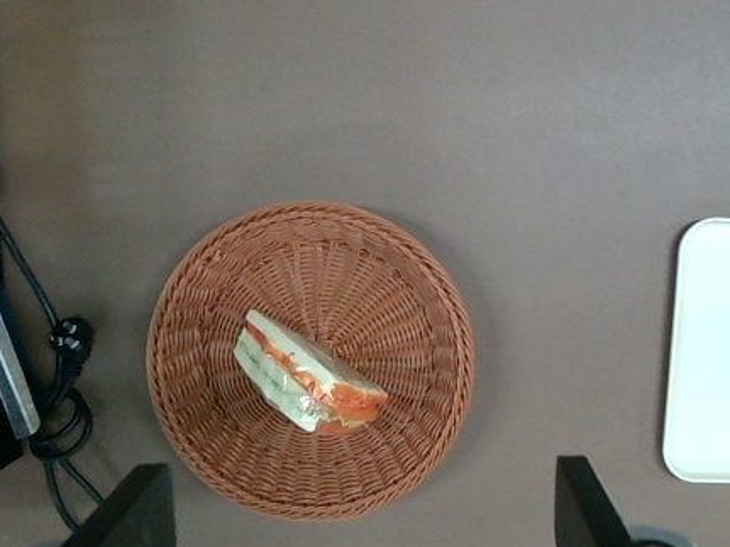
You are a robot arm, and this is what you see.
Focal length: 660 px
### The basket at pixel (414,281) width?
Options: 29 cm | 87 cm | 17 cm | 50 cm
29 cm

